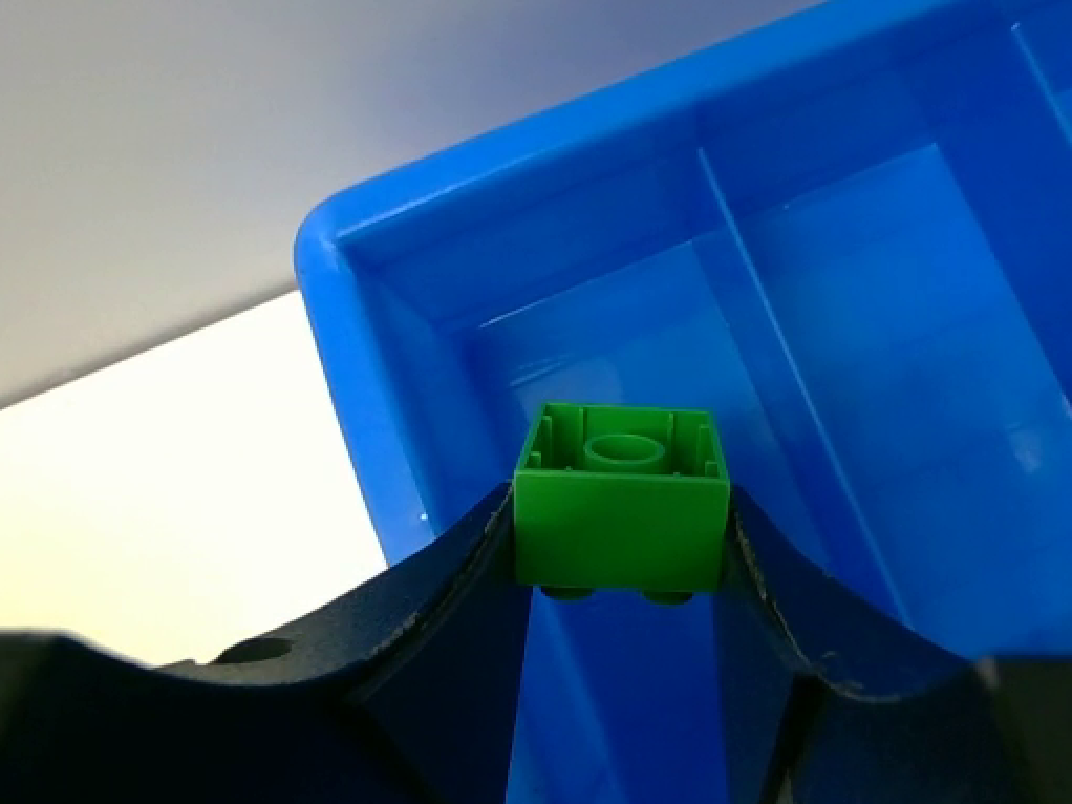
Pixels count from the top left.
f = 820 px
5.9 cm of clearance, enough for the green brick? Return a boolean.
True

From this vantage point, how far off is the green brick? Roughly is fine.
12 cm

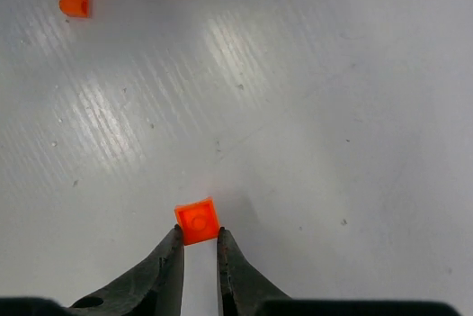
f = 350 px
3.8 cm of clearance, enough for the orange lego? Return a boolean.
True

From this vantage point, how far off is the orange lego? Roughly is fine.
15 cm

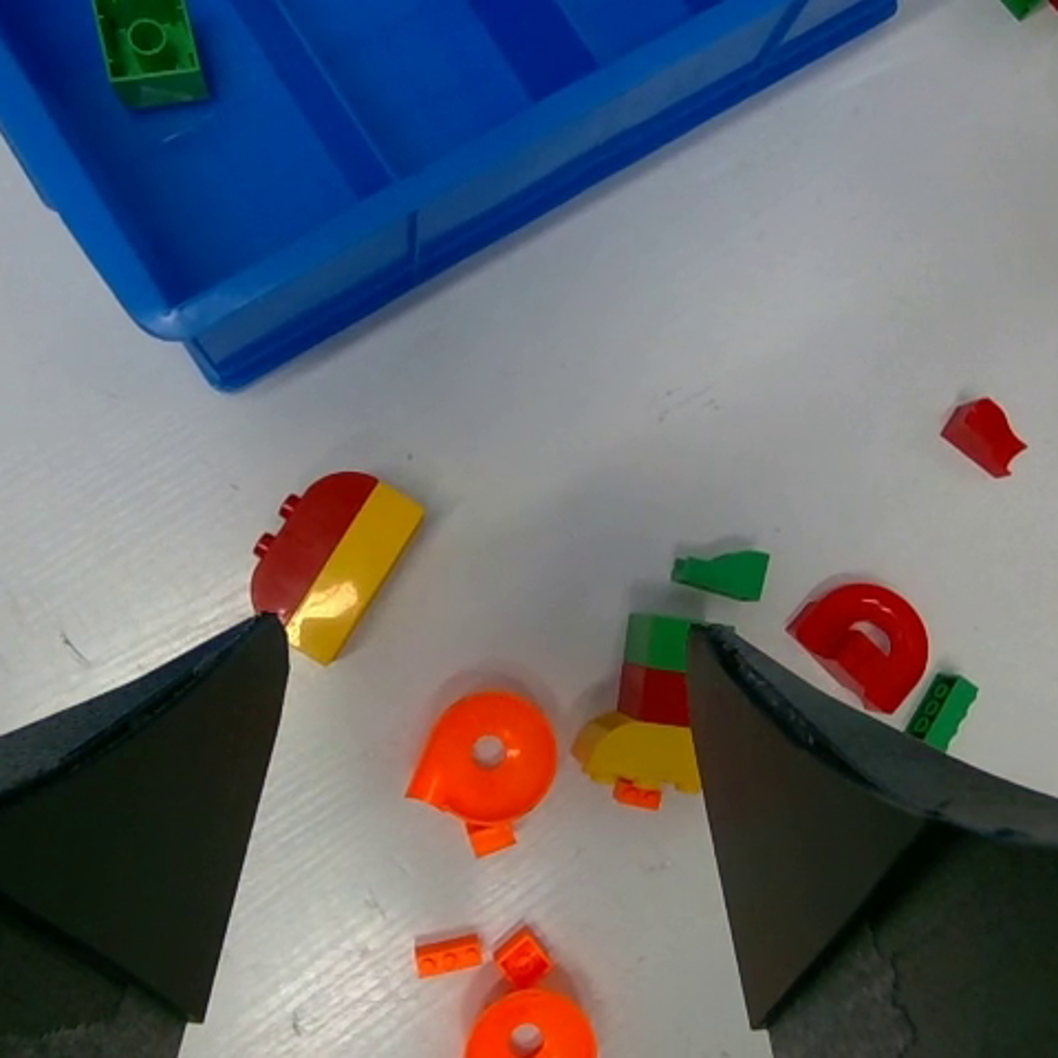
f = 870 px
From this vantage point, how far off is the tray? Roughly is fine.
28 cm

